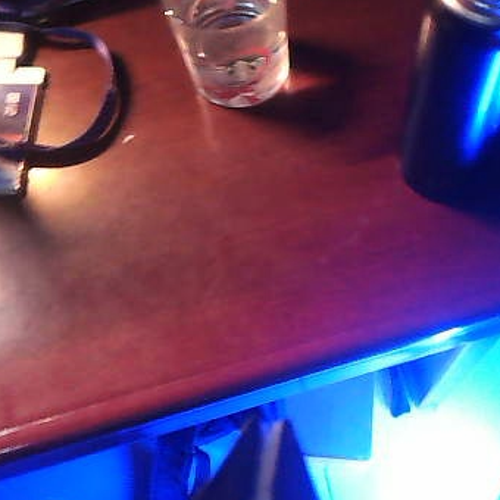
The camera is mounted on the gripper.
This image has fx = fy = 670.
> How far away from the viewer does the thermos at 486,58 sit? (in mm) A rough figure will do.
319 mm
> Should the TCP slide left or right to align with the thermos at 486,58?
right
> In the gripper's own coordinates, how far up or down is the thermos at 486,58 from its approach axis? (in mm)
down: 32 mm
